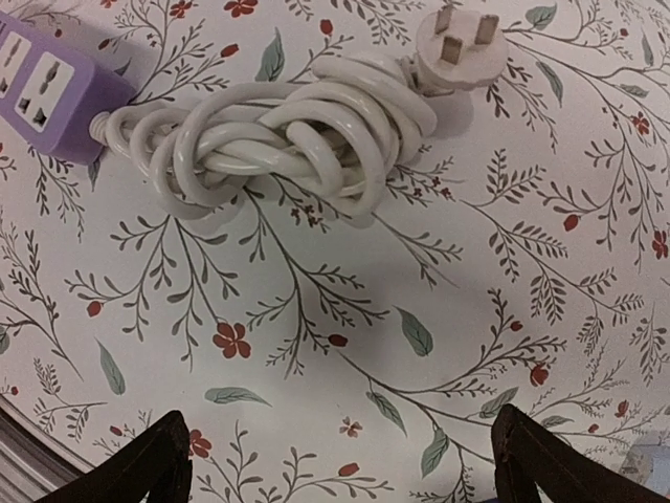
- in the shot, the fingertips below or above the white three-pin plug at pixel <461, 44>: below
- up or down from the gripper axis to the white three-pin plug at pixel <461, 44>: up
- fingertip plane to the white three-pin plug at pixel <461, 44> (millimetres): 57
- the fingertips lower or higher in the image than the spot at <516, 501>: higher
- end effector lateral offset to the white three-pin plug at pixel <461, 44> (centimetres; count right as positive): 4.1
